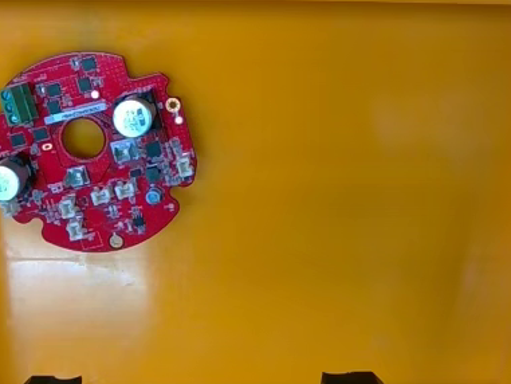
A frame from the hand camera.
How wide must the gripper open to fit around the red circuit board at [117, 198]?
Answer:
Around 7.3 centimeters, I'd say.
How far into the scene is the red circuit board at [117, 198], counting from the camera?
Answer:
I'd say 23.6 centimeters.
